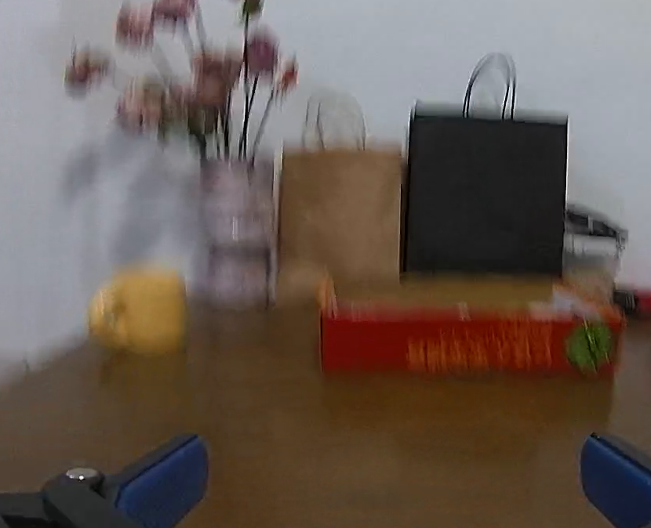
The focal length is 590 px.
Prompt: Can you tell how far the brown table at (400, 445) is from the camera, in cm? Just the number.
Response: 43.0

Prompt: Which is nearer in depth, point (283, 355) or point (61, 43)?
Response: point (283, 355)

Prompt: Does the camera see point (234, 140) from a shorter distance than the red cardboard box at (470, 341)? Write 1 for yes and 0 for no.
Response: 0

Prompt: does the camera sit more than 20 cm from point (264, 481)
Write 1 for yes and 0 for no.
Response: 1

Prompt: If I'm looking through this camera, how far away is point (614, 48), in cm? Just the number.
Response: 93.8

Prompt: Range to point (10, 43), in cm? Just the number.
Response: 105.6

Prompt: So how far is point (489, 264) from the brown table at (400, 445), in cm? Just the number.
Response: 53.3

